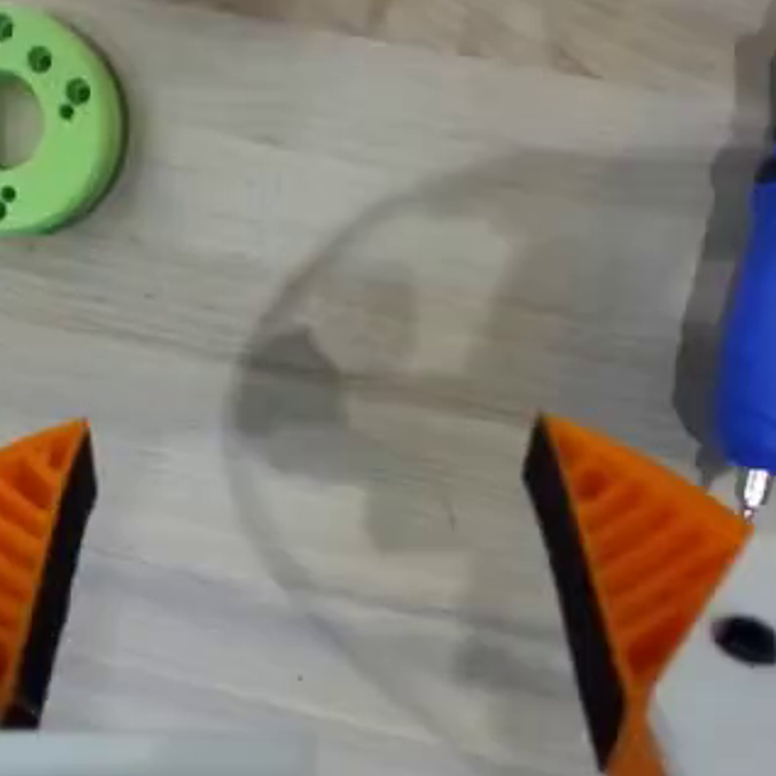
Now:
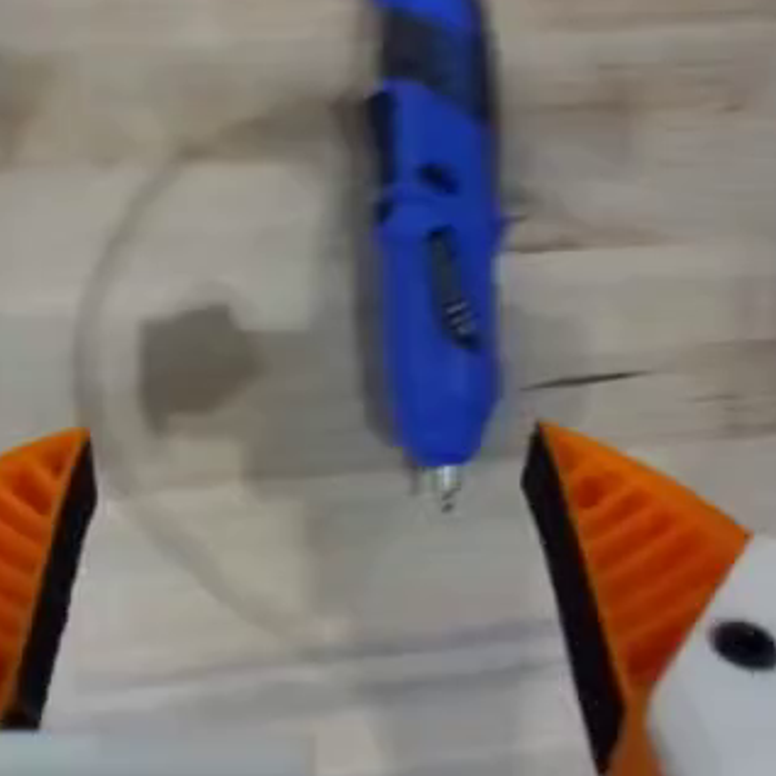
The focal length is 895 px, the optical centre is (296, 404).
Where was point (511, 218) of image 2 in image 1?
out of view
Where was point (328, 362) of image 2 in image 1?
[642, 326]
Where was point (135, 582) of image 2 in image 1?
[362, 496]
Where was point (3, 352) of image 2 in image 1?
[307, 221]
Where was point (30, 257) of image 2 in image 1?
[365, 130]
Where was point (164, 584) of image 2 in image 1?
[391, 509]
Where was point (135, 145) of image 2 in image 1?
[510, 38]
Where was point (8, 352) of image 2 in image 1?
[312, 223]
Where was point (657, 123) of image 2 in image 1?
out of view
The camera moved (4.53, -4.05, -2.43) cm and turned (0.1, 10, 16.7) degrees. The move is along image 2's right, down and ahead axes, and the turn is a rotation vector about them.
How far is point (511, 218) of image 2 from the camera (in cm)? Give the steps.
Same point in image 1: out of view, so can't triangulate
Estimated depth: about 39.0 cm
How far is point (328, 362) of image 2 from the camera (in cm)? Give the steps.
Same point in image 1: (642, 326)
Lens distortion: small
With the camera's turn undone = (642, 326) rotated by (-0.1, -10, -16.7) degrees = (440, 261)
Disparity in x = 440 - 328 = 112 px
Pixels from centre = 440 - 296 = 144 px
Depth = (focal length * move right - pixels from centre * move ahead) / disparity = (895 * 4.53 - 144 * (-2.43)) / 112 = (4054.35 - (-349.92)) / 112 = 4404.27 / 112 = 39.3 cm
